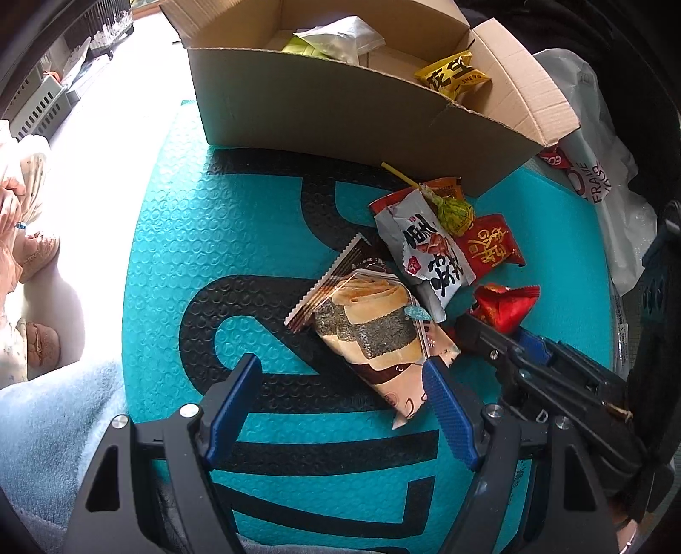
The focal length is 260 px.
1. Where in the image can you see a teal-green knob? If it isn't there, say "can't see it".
can't see it
2. Can you see an open cardboard box?
Yes.
3. Order the yellow packet @ (455,76) and the point at (128,365) by distance to the camera: which is closest? If it isn't there, say "can't see it".
The point at (128,365).
4. Report the depth value at the point at (251,129).
Around 14.2 centimetres.
5. Tell which is farther away: the point at (462,420) or the seaweed roll packet. If it isn't there, say "can't see it".
The seaweed roll packet.
6. Camera distance of the teal mat @ (170,238)? If it isn't there, say "can't see it".
Around 14.2 centimetres.
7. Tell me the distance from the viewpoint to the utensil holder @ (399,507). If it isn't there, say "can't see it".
can't see it
8. what depth is the point at (522,344) at
Around 14.3 centimetres.
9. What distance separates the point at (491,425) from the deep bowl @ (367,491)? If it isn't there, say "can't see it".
can't see it
